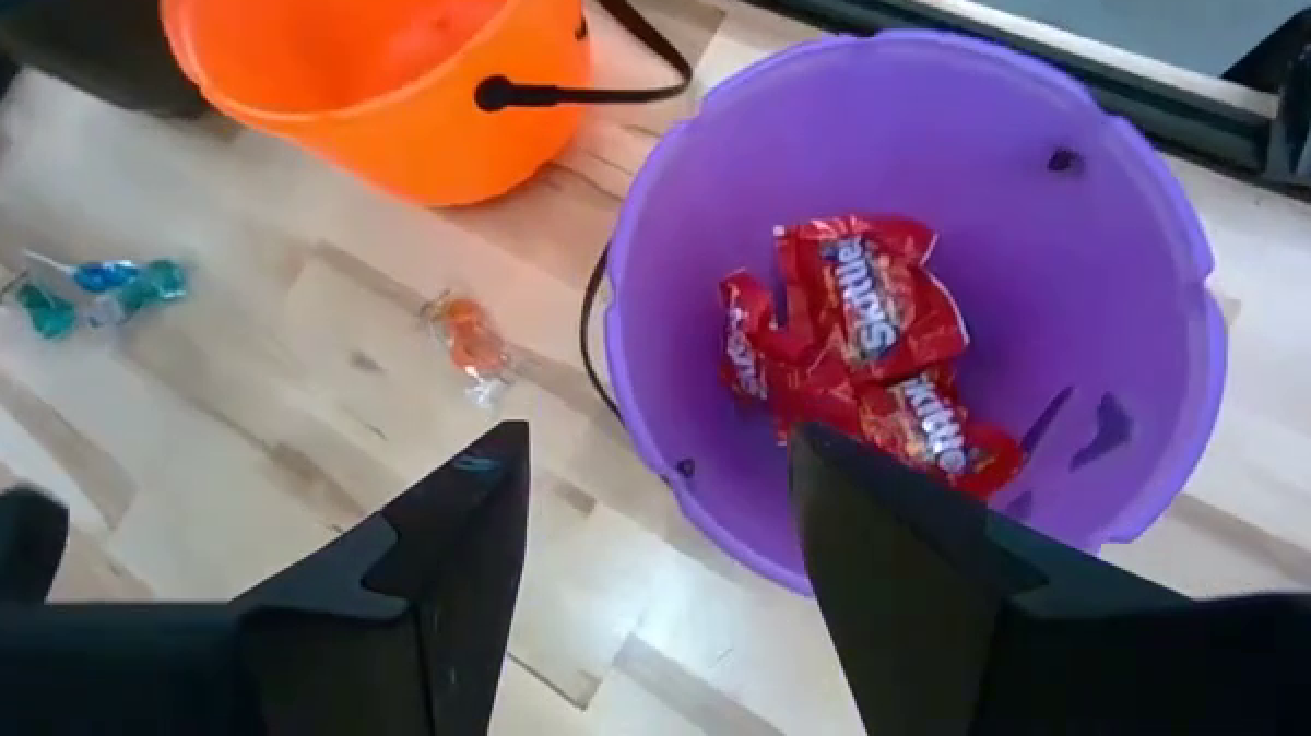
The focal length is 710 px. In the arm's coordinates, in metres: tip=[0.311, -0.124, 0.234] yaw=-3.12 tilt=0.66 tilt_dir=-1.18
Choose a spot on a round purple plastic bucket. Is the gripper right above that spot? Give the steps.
Round purple plastic bucket: pixel (1137, 236)
Going straight down, the gripper lands at: (757, 492)
Offset right in the picture ≈ 0.122 m
Offset up in the picture ≈ 0.074 m
Picture right, in the arm's axes = (cos(yaw), sin(yaw)) = (cos(-3.12), sin(-3.12)) = (-1.000, -0.022)
Picture up, in the arm's axes = (-sin(yaw), cos(yaw)) = (0.022, -1.000)
Move = offset right × picture right + offset up × picture up = 0.122 × (-1.000, -0.022) + 0.074 × (0.022, -1.000) = (-0.120, -0.077) m
New position = tip + move = (0.311, -0.124) + (-0.120, -0.077) = (0.191, -0.201) m
Length of the move = √((-0.120)² + (-0.077)²) = 0.143 m
Lined up (within 0.02 m)? 0.143 ≥ 0.02, so no
